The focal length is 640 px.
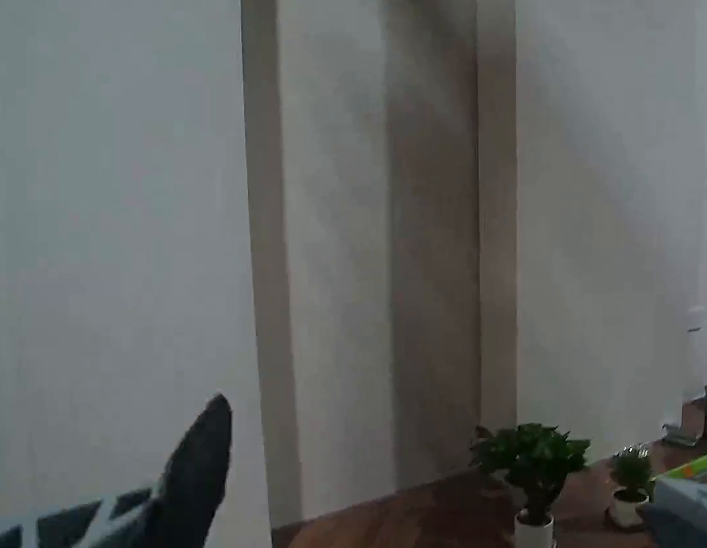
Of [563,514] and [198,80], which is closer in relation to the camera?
[198,80]

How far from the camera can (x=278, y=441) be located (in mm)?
1766

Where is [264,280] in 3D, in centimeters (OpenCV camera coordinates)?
(-23.9, 1.6, 171.1)

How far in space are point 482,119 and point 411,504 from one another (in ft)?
3.921

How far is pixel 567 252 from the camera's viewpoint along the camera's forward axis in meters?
1.944

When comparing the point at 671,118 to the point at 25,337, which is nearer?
the point at 25,337

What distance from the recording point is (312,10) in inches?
67.32

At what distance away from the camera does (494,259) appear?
6.396 ft

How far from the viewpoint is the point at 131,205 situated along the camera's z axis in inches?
53.81

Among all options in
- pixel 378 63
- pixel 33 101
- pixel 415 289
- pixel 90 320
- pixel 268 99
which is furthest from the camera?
pixel 415 289

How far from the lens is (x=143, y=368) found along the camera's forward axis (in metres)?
1.402

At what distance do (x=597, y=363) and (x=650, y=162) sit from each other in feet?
2.368

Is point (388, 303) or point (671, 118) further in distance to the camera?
point (671, 118)

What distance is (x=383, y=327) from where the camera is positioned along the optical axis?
1890 millimetres

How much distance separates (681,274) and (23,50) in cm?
214.3

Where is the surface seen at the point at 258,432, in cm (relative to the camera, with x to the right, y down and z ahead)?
(-23.3, 37.7, 153.3)

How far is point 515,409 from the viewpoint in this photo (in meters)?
1.909

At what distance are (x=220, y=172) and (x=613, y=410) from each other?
5.066ft

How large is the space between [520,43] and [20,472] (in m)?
1.710

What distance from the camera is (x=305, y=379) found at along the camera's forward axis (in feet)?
5.868

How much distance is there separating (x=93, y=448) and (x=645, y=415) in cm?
183.4

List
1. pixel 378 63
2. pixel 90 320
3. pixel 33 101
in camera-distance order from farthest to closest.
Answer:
pixel 378 63, pixel 90 320, pixel 33 101

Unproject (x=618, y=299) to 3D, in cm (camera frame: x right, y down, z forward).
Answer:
(89.7, 8.3, 208.2)
